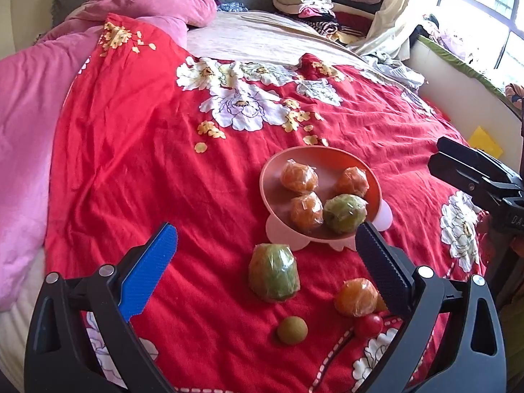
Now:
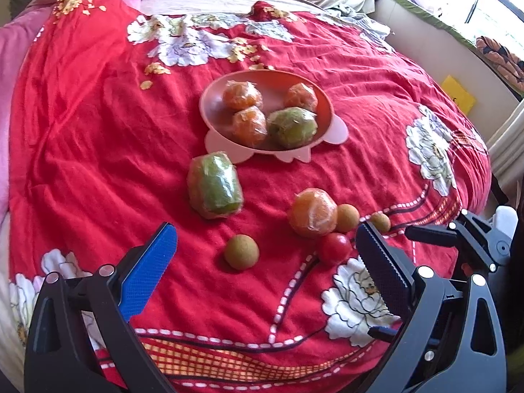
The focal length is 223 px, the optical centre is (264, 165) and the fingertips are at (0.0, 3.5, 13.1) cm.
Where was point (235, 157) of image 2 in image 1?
[293, 245]
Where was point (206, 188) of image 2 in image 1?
[271, 280]
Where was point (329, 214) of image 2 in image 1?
[371, 303]
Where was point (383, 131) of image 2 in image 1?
[422, 213]
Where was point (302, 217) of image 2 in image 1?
[349, 305]
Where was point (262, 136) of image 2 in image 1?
[318, 224]
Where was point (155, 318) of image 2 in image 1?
[211, 381]
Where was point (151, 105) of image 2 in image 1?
[208, 175]
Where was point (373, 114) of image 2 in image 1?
[415, 195]
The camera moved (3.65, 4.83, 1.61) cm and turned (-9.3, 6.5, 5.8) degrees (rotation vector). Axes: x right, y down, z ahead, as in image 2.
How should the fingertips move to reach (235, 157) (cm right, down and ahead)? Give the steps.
Same point in image 1: (293, 245)
Lens distortion: too large to triangulate
Depth ≈ 20.1 cm
Right of the camera = (x − centre x) × depth ÷ focal length = (235 − 264) × 20.1 ÷ 223 = -2.6 cm
Down from the camera = (y − centre y) × depth ÷ focal length = (157 − 165) × 20.1 ÷ 223 = -0.7 cm
Offset = (right, down, depth) − fingertips = (-2.6, -0.7, 20.1) − (0.0, 3.5, 13.1) = (-2.6, -4.2, 7.0) cm
If I closed now, would that point be between the fingertips? no
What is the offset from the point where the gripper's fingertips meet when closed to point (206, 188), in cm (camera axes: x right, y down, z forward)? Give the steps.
Same point in image 1: (271, 280)
Lens distortion: too large to triangulate
Depth ≈ 15.9 cm
Right of the camera ≈ -4.3 cm
Down from the camera ≈ 1.7 cm
Offset = (right, down, depth) − fingertips = (-4.3, 1.7, 15.9) − (0.0, 3.5, 13.1) = (-4.3, -1.8, 2.8) cm
If I closed now, would that point be between the fingertips? no
